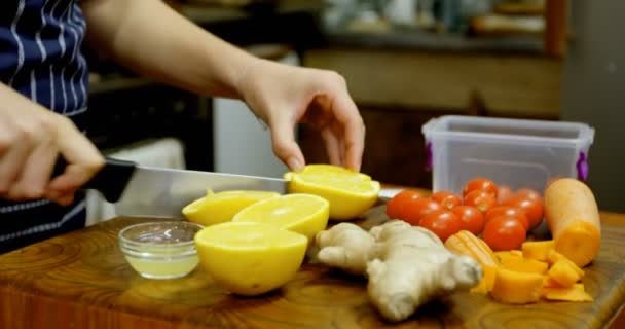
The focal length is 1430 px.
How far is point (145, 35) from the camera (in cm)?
130.4
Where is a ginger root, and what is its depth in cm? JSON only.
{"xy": [397, 264], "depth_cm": 95.6}
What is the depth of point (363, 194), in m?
1.17
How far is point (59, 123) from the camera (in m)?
1.02
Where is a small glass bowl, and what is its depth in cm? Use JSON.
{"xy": [160, 248], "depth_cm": 101.5}
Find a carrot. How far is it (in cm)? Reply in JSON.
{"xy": [573, 220], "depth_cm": 108.4}
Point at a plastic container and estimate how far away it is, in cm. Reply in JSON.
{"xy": [504, 150], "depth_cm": 139.9}
